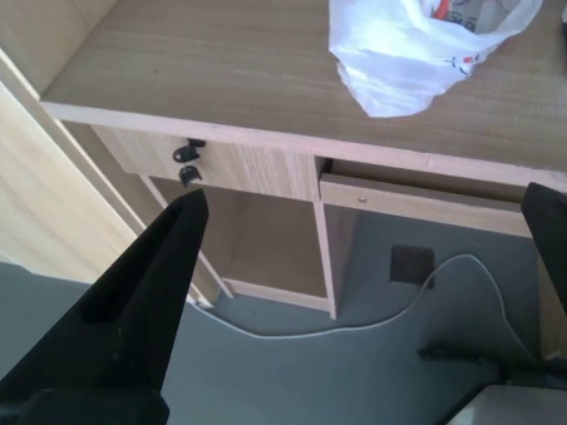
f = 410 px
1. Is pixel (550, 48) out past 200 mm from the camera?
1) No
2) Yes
2)
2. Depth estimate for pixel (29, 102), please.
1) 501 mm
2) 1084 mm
1)
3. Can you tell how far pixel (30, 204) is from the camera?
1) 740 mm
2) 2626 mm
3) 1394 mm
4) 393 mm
1)
